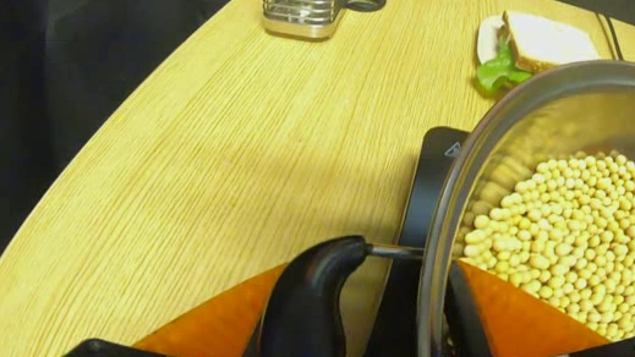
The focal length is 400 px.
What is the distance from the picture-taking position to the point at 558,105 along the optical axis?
0.157 m

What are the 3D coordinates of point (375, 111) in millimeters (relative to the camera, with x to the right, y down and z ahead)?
(51, -67, 336)

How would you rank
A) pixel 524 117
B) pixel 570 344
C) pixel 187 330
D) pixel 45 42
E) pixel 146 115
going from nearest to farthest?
1. pixel 570 344
2. pixel 187 330
3. pixel 524 117
4. pixel 146 115
5. pixel 45 42

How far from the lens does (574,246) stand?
16.1 centimetres

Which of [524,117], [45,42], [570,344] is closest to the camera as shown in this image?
[570,344]

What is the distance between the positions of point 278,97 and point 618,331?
0.334m

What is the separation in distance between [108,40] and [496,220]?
0.692m

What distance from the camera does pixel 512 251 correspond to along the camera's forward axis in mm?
160

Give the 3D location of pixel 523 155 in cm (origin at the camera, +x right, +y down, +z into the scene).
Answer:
(10.4, -0.9, 17.7)

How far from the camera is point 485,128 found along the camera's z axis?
0.134 meters

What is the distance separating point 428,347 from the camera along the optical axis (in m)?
0.102

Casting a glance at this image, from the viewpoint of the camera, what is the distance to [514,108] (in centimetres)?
14.3

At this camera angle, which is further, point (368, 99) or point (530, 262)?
point (368, 99)

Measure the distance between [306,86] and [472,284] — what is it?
0.280m

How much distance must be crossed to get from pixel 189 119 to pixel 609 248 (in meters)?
0.337

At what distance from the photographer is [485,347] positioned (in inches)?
3.41

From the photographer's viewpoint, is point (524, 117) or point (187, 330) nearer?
point (187, 330)

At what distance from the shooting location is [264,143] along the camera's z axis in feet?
1.058

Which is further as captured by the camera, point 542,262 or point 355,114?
point 355,114

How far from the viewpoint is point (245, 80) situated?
1.182ft

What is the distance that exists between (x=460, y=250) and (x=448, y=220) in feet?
0.146

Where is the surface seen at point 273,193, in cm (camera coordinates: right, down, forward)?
(-3.3, 1.4, 29.4)

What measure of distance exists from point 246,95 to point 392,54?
0.515 ft
